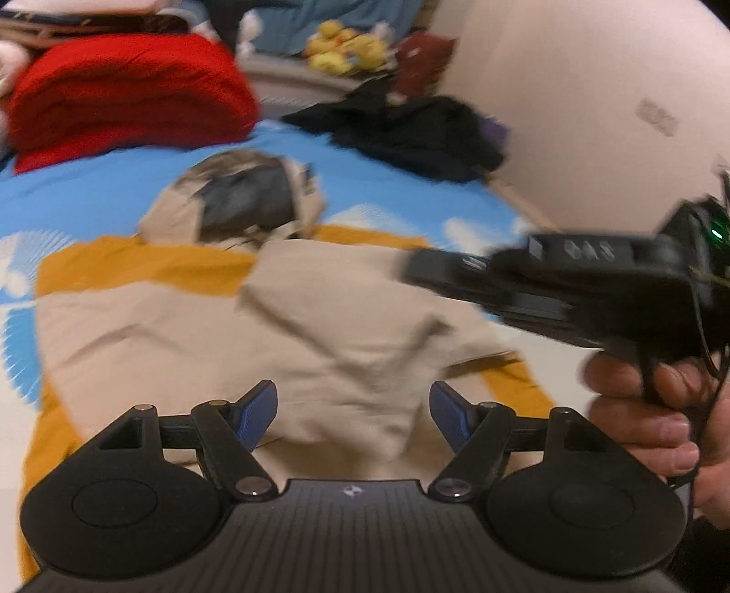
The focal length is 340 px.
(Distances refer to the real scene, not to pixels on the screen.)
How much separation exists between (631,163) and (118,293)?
153.2 cm

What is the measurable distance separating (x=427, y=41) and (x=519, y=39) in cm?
49.3

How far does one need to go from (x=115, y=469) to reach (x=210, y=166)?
594mm

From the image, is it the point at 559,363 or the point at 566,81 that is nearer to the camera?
the point at 559,363

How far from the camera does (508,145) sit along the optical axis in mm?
1384

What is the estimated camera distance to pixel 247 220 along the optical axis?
16.73 inches

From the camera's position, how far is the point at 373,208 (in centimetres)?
66.3

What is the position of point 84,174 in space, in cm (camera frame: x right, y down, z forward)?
(-51.6, -24.6, 44.7)

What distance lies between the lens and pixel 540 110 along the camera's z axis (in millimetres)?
1195

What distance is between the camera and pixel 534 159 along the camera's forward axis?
4.228 feet

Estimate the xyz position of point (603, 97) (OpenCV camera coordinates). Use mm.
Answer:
(1013, -860, 924)

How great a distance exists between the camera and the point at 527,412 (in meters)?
0.377

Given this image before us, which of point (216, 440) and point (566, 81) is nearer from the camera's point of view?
point (216, 440)

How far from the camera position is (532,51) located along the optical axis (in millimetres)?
1126

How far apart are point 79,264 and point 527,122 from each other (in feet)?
5.520

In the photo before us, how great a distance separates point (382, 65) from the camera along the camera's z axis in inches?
49.68

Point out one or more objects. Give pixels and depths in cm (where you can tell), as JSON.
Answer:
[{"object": "large beige hooded garment", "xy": [296, 328]}, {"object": "folded red blanket", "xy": [123, 91], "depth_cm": 42.7}, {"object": "bed sheet", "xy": [91, 191], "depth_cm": 42.5}, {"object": "wall", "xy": [570, 91], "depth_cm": 104.5}]

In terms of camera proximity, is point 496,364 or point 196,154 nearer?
point 496,364
